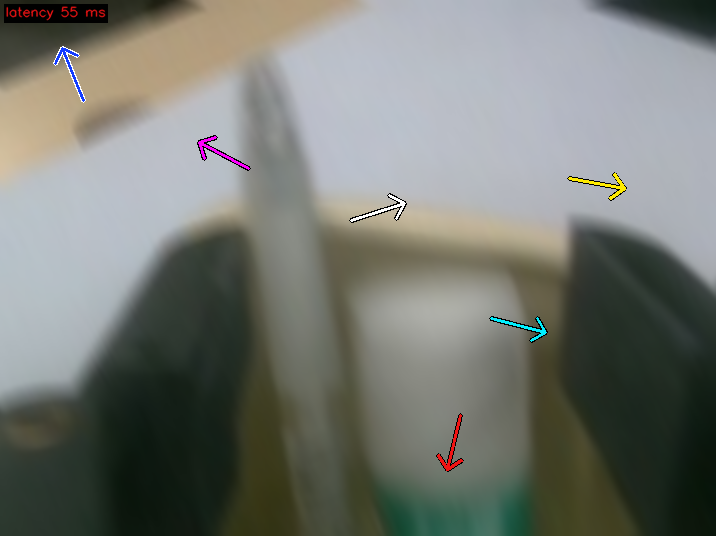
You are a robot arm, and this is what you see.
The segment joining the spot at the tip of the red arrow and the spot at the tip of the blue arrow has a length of 178.5 cm.
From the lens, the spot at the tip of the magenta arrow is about 33.3 cm away.
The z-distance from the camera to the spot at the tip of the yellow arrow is 32.5 cm.
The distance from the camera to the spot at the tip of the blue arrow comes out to 168.0 cm.
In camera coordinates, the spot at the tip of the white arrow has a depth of 30.9 cm.
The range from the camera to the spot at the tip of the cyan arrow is 11.8 cm.
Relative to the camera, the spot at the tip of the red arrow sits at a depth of 10.3 cm.
